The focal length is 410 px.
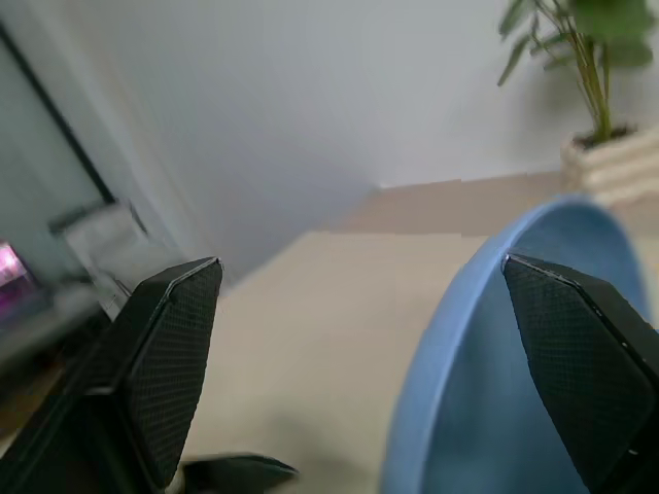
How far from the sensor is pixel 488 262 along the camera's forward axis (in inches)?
4.02

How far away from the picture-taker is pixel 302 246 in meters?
0.758

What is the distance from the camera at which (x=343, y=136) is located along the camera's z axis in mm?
856

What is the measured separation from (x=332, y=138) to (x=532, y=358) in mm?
830

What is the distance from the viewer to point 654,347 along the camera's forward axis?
0.061m

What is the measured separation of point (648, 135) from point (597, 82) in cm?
8.0

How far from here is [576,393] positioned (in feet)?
0.240

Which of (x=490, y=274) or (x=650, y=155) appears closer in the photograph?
(x=490, y=274)

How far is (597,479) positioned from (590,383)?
0.016 m

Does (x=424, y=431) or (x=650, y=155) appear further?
(x=650, y=155)

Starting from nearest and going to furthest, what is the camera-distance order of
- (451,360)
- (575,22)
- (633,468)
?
1. (633,468)
2. (451,360)
3. (575,22)

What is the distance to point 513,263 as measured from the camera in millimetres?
97

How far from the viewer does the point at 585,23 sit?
0.422 m

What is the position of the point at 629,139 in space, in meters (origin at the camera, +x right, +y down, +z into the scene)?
(0.344, -0.120, 0.452)

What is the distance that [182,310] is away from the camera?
75 mm

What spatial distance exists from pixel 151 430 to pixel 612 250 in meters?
0.155

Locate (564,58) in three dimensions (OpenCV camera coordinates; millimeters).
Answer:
(291, -227, 485)

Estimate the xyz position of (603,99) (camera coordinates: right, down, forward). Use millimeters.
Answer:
(326, -170, 467)

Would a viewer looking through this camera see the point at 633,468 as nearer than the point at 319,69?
Yes

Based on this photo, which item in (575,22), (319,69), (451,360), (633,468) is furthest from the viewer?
(319,69)

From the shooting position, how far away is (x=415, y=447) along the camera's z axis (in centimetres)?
8.0

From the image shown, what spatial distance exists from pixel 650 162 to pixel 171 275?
55.6cm

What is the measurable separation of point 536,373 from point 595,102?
1.674 ft
